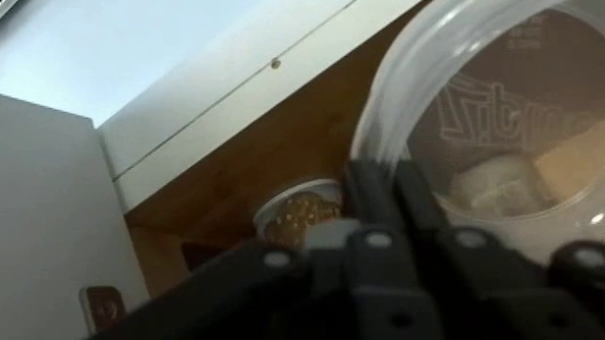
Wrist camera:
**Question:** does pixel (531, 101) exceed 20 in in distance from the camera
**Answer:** no

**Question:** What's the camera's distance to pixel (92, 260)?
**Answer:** about 11.7 in

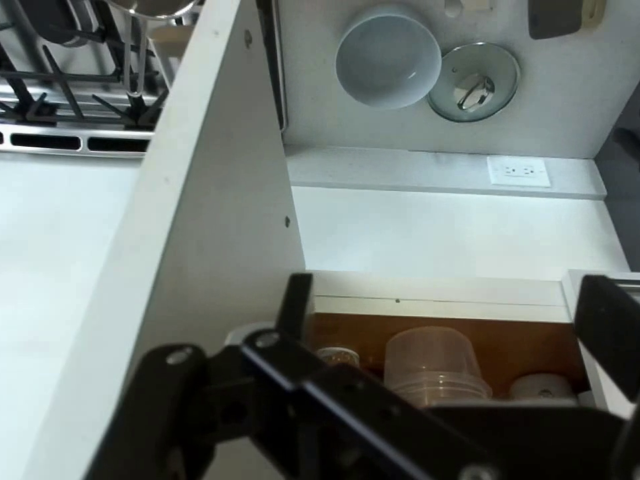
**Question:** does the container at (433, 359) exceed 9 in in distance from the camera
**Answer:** yes

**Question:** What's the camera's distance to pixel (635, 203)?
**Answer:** about 34.4 in

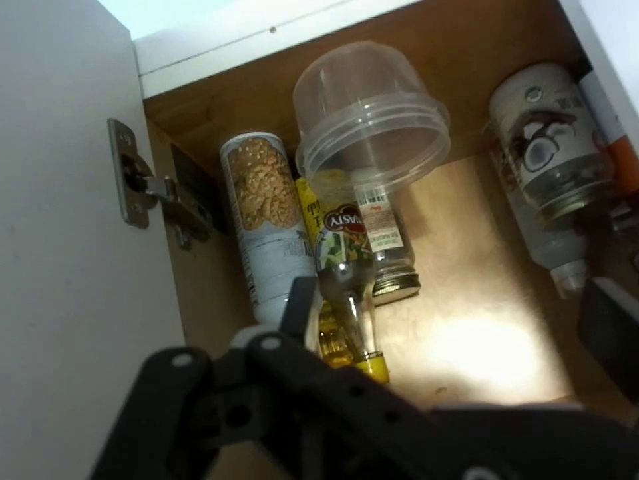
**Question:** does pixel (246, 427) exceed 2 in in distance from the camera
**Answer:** yes

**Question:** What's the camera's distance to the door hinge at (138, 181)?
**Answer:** about 11.8 in

